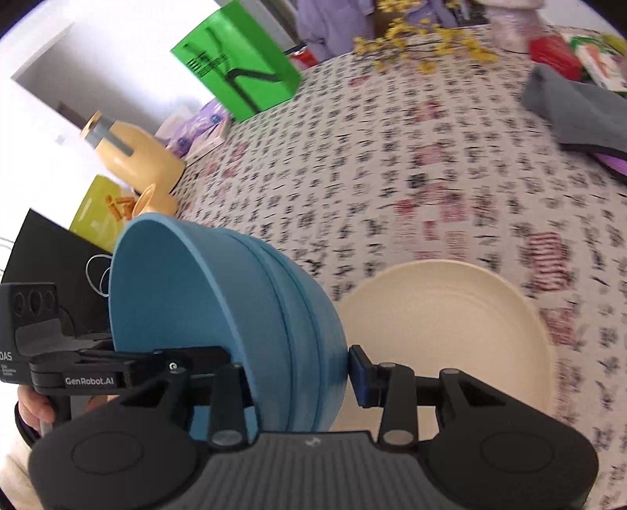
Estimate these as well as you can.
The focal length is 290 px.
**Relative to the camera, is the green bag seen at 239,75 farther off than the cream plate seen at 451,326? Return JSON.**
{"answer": true}

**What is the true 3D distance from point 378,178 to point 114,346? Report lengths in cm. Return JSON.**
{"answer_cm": 31.5}

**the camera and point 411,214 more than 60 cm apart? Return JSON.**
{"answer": false}

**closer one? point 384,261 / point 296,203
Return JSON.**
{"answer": "point 384,261"}

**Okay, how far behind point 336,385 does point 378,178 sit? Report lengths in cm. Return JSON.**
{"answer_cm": 21.1}

